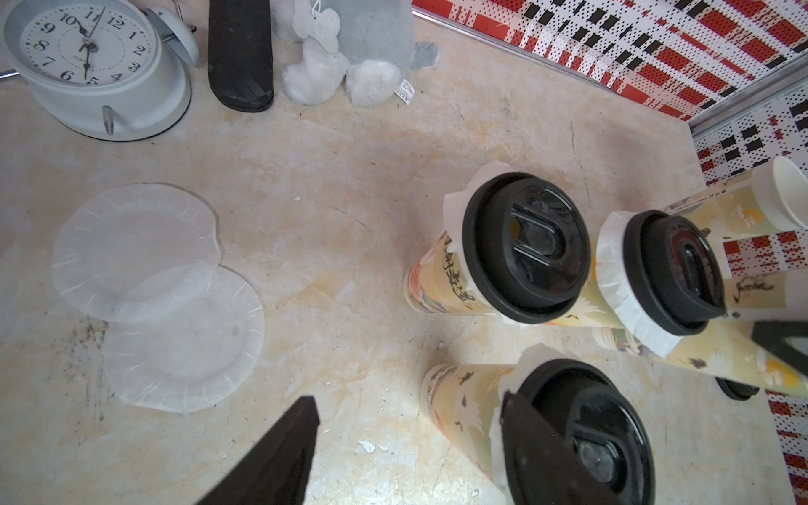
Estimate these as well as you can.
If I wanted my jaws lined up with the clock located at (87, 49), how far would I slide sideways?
left by 27 cm

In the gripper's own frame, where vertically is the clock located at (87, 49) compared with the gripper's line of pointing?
up by 12 cm

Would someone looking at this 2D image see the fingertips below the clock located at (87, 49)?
yes

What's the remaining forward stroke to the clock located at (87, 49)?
22 cm

